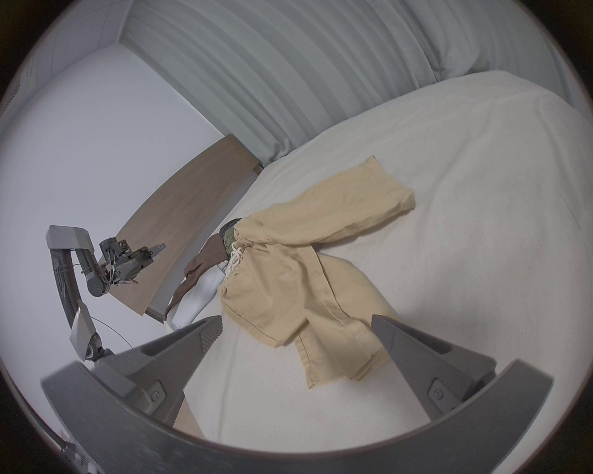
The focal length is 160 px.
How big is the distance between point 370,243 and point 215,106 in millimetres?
1563

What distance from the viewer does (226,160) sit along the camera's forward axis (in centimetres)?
118.5

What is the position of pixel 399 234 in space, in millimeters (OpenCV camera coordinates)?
(132, -4, 184)

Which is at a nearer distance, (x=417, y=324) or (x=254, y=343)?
(x=417, y=324)

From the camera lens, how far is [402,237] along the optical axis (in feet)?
0.587

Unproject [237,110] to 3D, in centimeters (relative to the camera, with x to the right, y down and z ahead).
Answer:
(-46.9, -102.3, 103.4)

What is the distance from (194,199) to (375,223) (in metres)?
1.154

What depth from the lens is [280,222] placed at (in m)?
0.395

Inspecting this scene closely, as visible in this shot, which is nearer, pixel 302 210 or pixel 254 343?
pixel 254 343

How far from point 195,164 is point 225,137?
1.300 ft

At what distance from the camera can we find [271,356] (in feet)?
0.629

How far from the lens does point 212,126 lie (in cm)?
117.7

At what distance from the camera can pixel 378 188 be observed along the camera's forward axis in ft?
0.830

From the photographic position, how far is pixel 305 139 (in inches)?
45.13

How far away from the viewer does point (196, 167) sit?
1.015 m

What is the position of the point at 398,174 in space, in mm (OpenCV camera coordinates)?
(191, -117, 255)

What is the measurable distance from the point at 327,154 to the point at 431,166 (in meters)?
0.452

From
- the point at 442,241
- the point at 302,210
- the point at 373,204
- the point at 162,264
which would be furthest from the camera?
the point at 162,264

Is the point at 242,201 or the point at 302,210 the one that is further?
the point at 242,201

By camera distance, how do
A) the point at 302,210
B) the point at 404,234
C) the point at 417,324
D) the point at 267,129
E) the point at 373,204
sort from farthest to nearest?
the point at 267,129, the point at 302,210, the point at 373,204, the point at 404,234, the point at 417,324

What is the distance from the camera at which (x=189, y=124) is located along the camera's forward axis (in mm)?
1027

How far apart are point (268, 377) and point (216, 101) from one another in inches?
64.97

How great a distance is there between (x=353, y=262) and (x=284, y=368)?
16.5 centimetres
